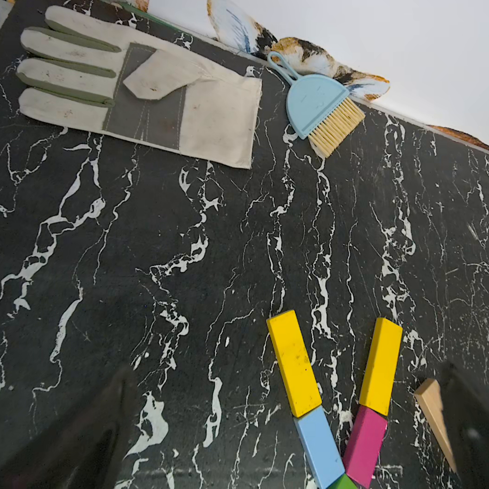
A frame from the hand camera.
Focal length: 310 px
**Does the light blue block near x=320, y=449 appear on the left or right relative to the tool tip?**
Right.

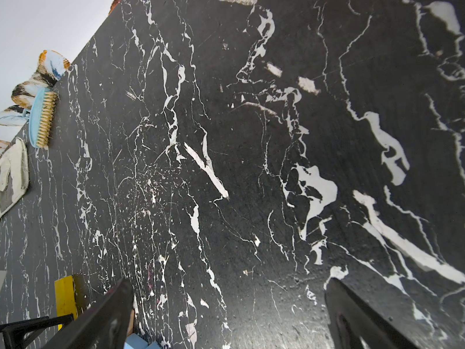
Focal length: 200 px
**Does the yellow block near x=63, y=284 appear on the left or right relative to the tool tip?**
Left.

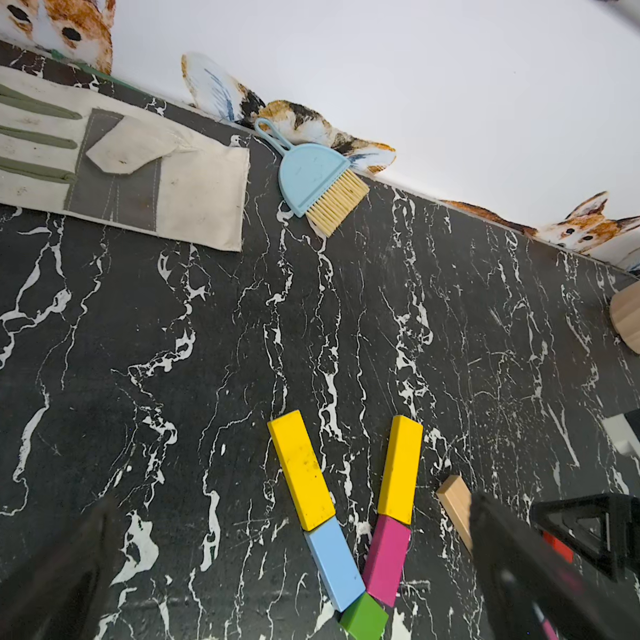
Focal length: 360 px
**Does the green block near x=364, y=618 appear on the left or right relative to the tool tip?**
Right.

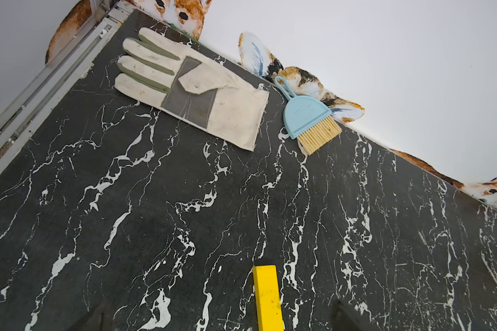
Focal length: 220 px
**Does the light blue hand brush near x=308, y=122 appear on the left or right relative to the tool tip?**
Right.

